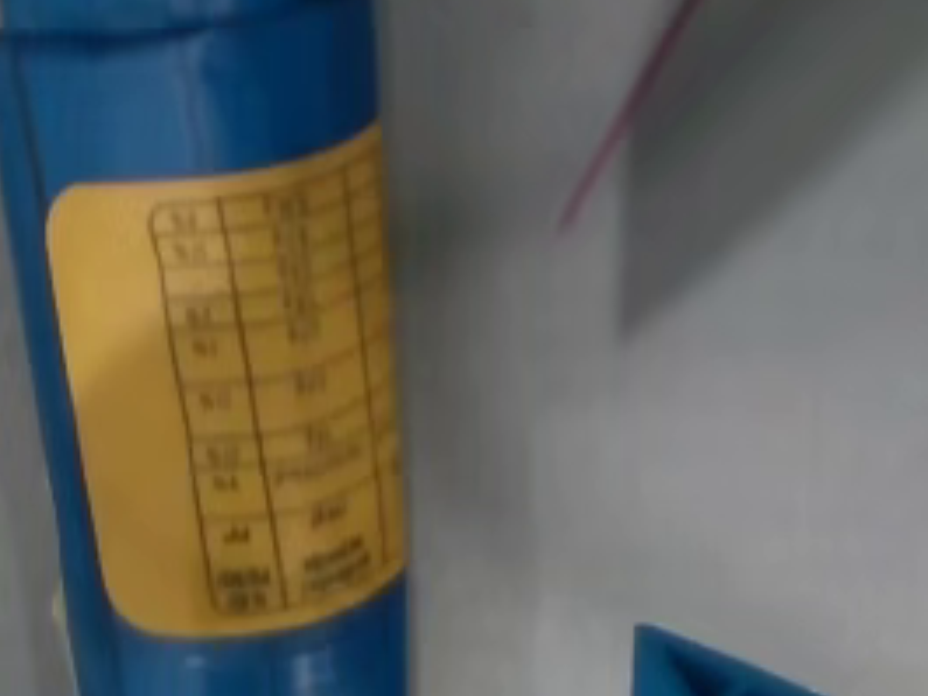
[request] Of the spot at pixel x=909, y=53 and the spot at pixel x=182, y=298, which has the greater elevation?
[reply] the spot at pixel x=182, y=298
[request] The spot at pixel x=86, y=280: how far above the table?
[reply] 26 mm
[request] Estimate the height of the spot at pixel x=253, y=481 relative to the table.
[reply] 30 mm
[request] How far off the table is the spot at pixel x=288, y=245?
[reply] 30 mm
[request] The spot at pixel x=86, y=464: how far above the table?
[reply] 24 mm
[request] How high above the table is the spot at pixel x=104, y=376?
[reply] 26 mm
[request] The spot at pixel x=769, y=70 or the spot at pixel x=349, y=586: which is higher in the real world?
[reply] the spot at pixel x=349, y=586
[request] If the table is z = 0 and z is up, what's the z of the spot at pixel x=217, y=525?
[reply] 30 mm
